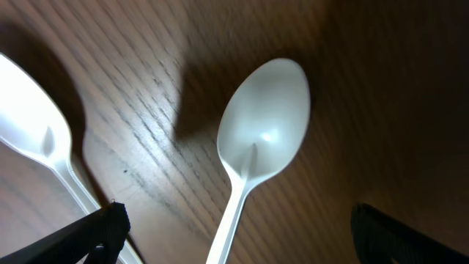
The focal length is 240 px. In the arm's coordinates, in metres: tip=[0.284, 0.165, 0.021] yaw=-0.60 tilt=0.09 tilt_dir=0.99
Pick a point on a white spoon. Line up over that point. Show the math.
White spoon: at (34, 131)
Going straight down, the gripper lands at: (235, 176)
Gap right in the picture ≈ -0.101 m
Gap up in the picture ≈ 0.023 m
Picture right, in the arm's axes = (cos(yaw), sin(yaw)) = (cos(-0.60), sin(-0.60)) = (0.825, -0.565)
Picture up, in the arm's axes = (-sin(yaw), cos(yaw)) = (0.565, 0.825)
Move = gap right × picture right + gap up × picture up = -0.101 × (0.825, -0.565) + 0.023 × (0.565, 0.825) = (-0.070, 0.076) m
Goal = tip + move = (0.284, 0.165) + (-0.070, 0.076) = (0.214, 0.241) m
Distance to move = √((-0.070)² + 0.076²) = 0.103 m
Already lined up (within 0.02 m)? 0.103 ≥ 0.02, so no
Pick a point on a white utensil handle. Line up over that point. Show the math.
White utensil handle: at (222, 242)
Going straight down, the gripper lands at: (235, 176)
Gap right in the picture ≈ -0.008 m
Gap up in the picture ≈ -0.053 m
Picture right, in the arm's axes = (cos(yaw), sin(yaw)) = (cos(-0.60), sin(-0.60)) = (0.825, -0.565)
Picture up, in the arm's axes = (-sin(yaw), cos(yaw)) = (0.565, 0.825)
Move = gap right × picture right + gap up × picture up = -0.008 × (0.825, -0.565) + (-0.053) × (0.565, 0.825) = (-0.037, -0.039) m
Goal = tip + move = (0.284, 0.165) + (-0.037, -0.039) = (0.247, 0.126) m
Distance to move = √((-0.037)² + (-0.039)²) = 0.054 m
Already lined up (within 0.02 m)? 0.054 ≥ 0.02, so no
